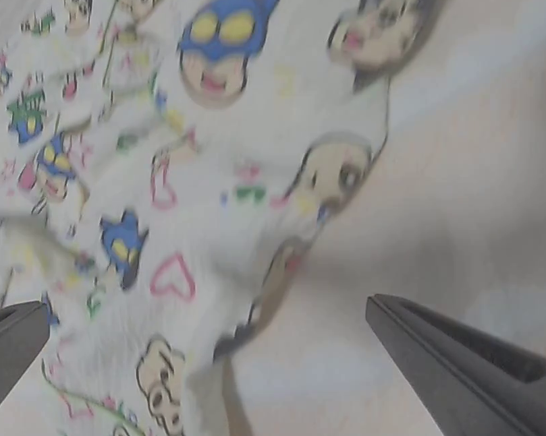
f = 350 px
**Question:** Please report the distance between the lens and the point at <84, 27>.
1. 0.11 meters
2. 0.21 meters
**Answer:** 2

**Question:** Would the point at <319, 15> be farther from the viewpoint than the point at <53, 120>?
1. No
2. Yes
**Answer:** 1

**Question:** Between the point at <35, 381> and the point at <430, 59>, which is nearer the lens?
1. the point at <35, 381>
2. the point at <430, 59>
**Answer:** 2

